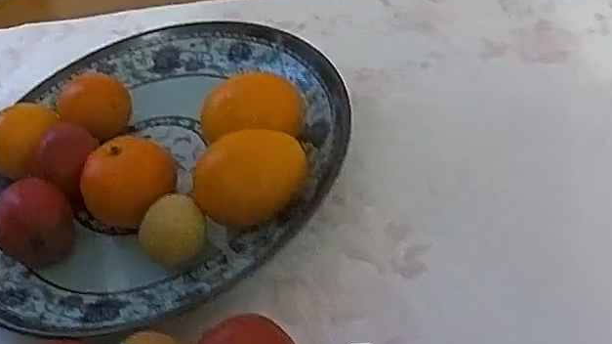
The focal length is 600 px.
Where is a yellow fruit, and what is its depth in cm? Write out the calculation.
Pixel: (251, 175)
Edges: (193, 178), (306, 178)
Apparent size = 306 − 193 = 113 px
True size ≈ 3.8 cm
Depth = focal length × true size / apparent size = 600 × 3.8 / 113 = 20.2 cm
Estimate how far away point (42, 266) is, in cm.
22.2
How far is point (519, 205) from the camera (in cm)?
19.2
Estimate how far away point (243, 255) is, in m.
0.199
